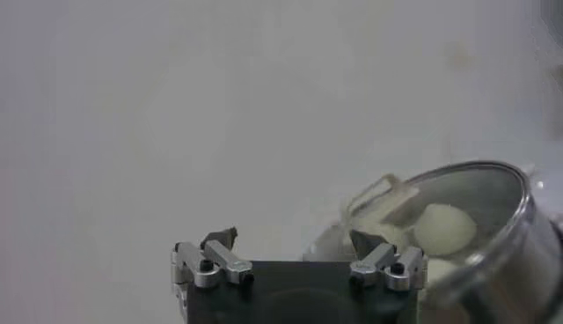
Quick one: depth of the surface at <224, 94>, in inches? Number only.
27.1
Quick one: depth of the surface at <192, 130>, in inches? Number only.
26.5
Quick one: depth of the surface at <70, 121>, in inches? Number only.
25.5
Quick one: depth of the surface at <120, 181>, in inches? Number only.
25.6
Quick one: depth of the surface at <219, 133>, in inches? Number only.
26.8
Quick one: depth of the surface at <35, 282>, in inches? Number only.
24.2
